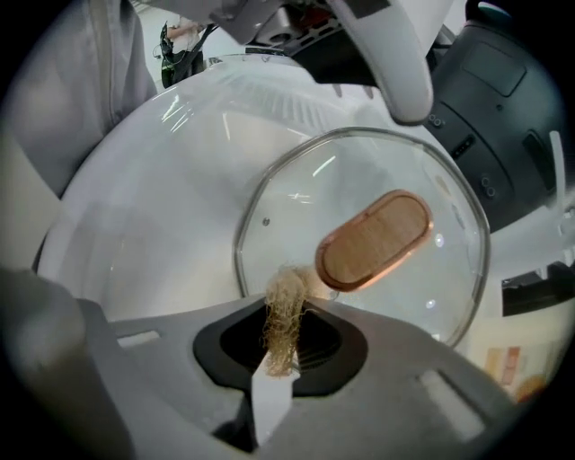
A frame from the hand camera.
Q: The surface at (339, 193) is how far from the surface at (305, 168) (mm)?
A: About 82 mm
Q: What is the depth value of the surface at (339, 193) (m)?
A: About 0.237 m
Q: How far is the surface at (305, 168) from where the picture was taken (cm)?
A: About 20.5 cm
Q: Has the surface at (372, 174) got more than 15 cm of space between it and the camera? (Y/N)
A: Y
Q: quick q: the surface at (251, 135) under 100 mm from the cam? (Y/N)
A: N
